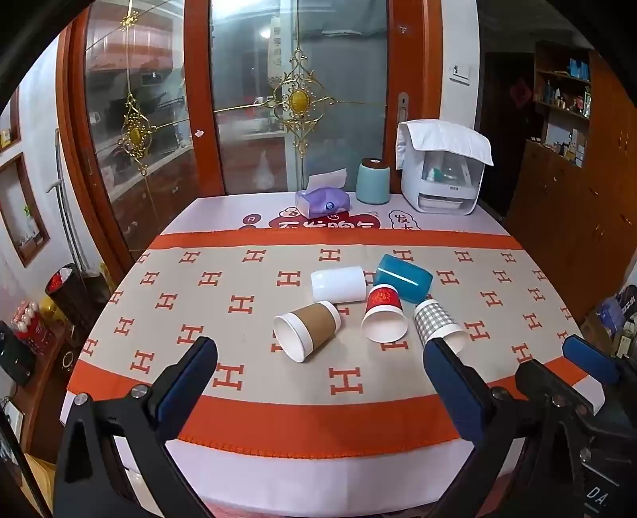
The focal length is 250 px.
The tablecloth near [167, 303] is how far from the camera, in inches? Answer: 17.1
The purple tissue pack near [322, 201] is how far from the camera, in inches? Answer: 26.4
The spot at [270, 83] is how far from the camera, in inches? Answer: 24.6
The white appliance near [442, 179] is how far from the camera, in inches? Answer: 25.5
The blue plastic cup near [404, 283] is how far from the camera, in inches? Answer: 16.4
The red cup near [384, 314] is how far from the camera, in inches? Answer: 13.7
